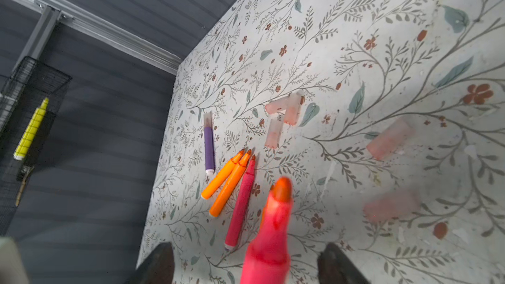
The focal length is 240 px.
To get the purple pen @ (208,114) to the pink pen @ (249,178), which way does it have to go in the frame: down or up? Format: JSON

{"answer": "down"}

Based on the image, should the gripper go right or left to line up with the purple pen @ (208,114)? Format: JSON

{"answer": "left"}

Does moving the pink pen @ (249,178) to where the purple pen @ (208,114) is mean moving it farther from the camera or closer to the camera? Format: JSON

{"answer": "farther"}

